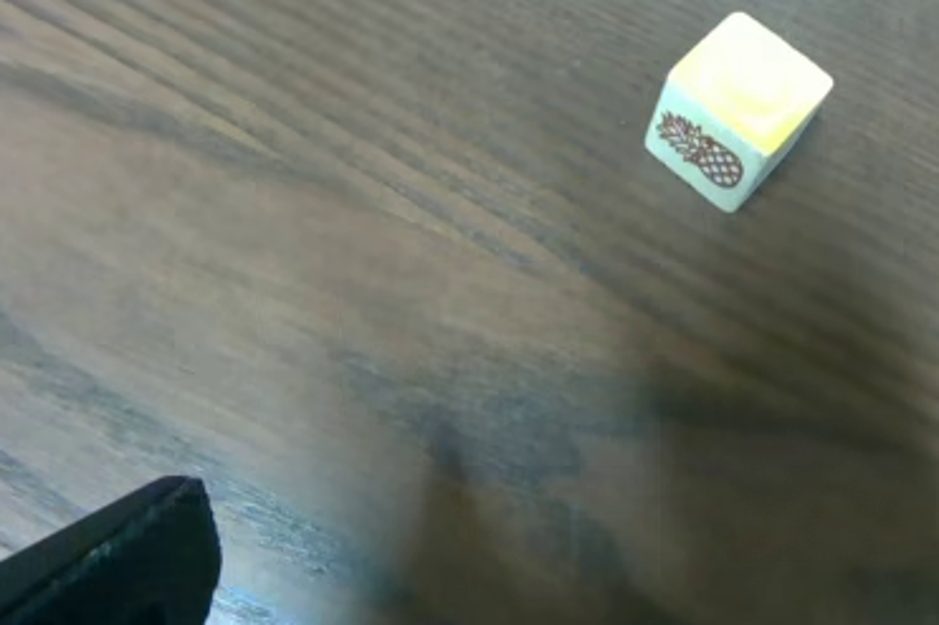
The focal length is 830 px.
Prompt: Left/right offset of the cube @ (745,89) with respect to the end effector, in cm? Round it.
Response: Best guess: 4 cm right.

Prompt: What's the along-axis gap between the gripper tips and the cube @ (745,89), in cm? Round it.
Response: I'd say 11 cm.

